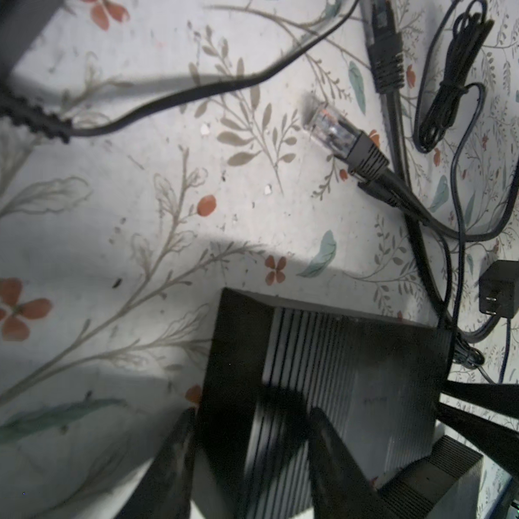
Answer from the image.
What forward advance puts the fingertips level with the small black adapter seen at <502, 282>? around 16.1 cm
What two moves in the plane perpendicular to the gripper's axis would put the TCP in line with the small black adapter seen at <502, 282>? right: 22.9 cm / down: 4.6 cm
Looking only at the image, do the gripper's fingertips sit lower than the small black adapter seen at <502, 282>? yes
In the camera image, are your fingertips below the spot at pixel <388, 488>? no
